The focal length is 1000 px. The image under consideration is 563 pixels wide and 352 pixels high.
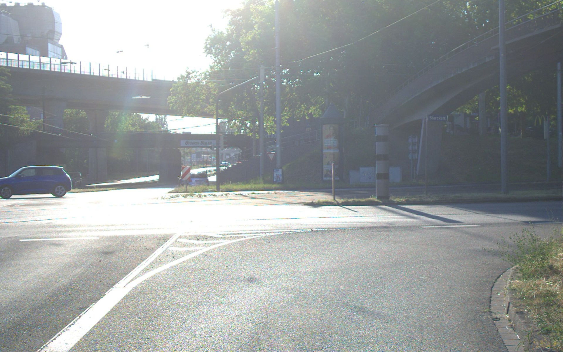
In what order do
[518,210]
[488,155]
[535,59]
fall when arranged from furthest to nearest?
[488,155] → [535,59] → [518,210]

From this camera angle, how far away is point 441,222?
77.9 ft

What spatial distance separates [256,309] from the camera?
10304 millimetres

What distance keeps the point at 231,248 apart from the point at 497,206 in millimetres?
14702

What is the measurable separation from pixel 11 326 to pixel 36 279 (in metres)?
3.78

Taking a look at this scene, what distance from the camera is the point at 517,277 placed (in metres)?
12.4

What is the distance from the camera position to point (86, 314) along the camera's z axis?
9.96 meters

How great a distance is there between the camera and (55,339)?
8504 millimetres

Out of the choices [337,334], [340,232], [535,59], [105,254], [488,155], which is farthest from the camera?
[488,155]

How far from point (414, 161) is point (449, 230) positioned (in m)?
54.7

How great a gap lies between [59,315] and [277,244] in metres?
8.40

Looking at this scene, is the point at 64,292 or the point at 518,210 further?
the point at 518,210

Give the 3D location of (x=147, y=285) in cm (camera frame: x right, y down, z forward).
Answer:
(-159, 135, 1211)

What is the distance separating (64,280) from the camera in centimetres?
1265

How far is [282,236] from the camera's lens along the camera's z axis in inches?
767

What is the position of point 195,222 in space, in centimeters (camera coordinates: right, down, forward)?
(-202, 118, 2412)

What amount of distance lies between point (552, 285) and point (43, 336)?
5525mm

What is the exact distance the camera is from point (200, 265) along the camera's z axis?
47.2ft

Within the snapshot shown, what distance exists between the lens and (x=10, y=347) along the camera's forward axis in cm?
822

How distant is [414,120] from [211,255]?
202ft

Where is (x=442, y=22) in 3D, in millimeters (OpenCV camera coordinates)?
(11839, -10844, 72930)

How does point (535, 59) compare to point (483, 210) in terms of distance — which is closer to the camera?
point (483, 210)

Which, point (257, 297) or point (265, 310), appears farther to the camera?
point (257, 297)
